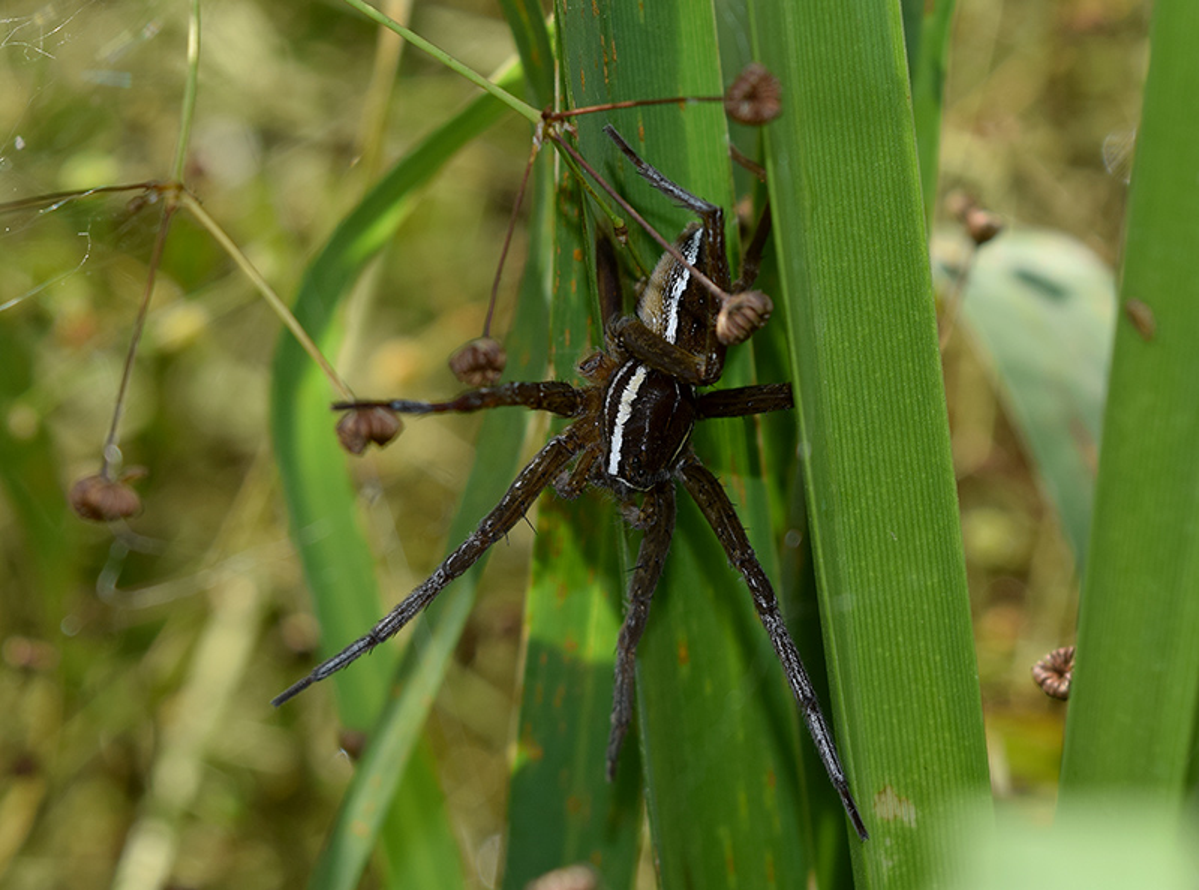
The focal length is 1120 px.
> Tell me the width of the spider seen at (639, 444) in the real world. I need it in cm. Leave out the unit.
4.3
> Checking: how far is the seed pod seen at (104, 499) from my camera right now? I need it in cm. Leave out the unit.
7.8
